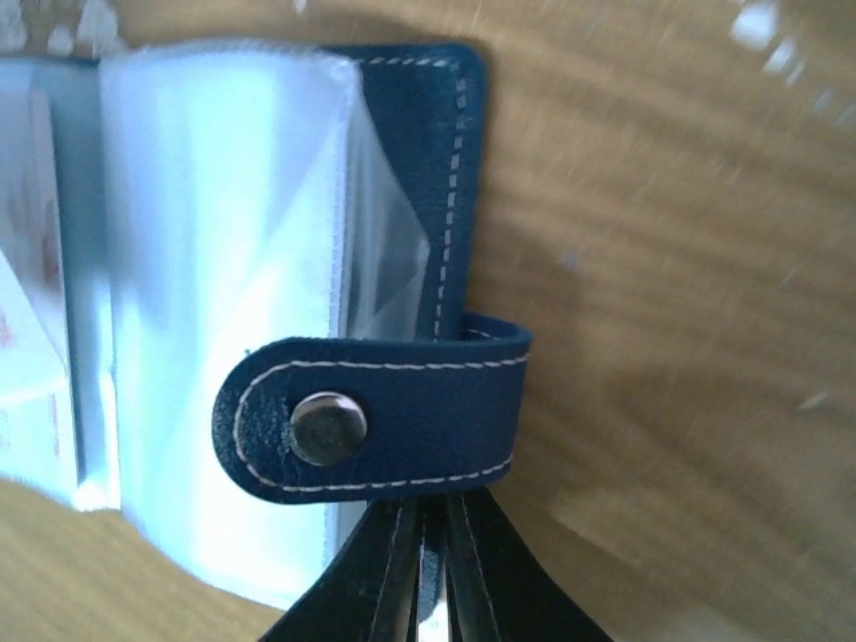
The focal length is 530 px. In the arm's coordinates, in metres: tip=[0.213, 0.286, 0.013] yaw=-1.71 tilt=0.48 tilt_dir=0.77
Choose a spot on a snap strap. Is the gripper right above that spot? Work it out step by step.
Snap strap: at (325, 420)
Going straight down, the gripper lands at: (432, 502)
Gap right in the picture ~ -0.001 m
Gap up in the picture ~ 0.027 m
Picture right, in the arm's axes = (cos(yaw), sin(yaw)) = (cos(-1.71), sin(-1.71)) = (-0.139, -0.990)
Picture up, in the arm's axes = (-sin(yaw), cos(yaw)) = (0.990, -0.139)
Move = gap right * picture right + gap up * picture up = -0.001 * (-0.139, -0.990) + 0.027 * (0.990, -0.139) = (0.027, -0.003) m
Goal = tip + move = (0.213, 0.286) + (0.027, -0.003) = (0.240, 0.283) m
Distance to move = sqrt(0.027**2 + (-0.003)**2) = 0.027 m
Lined up (within 0.02 m)? 0.027 >= 0.02, so no
